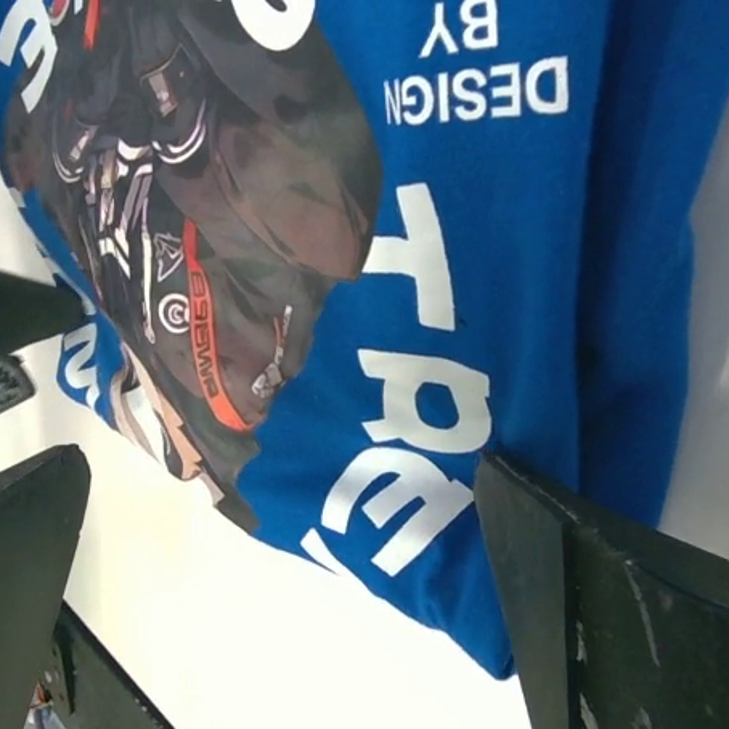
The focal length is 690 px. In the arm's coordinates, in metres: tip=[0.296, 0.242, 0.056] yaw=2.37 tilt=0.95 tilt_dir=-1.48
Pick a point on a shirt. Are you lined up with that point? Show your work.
Shirt: pixel (476, 241)
Where the gripper would land if lowered vertically: (331, 446)
Gap right in the picture ≈ 0.037 m
Gap up in the picture ≈ 0.050 m
Picture right, in the arm's axes = (cos(yaw), sin(yaw)) = (cos(2.37), sin(2.37)) = (-0.717, 0.697)
Picture up, in the arm's axes = (-sin(yaw), cos(yaw)) = (-0.697, -0.717)
Move = gap right × picture right + gap up × picture up = 0.037 × (-0.717, 0.697) + 0.050 × (-0.697, -0.717) = (-0.061, -0.010) m
Goal = tip + move = (0.296, 0.242) + (-0.061, -0.010) = (0.235, 0.232) m
Length of the move = √((-0.061)² + (-0.010)²) = 0.062 m
Lined up (within 0.02 m)? 0.062 ≥ 0.02, so no
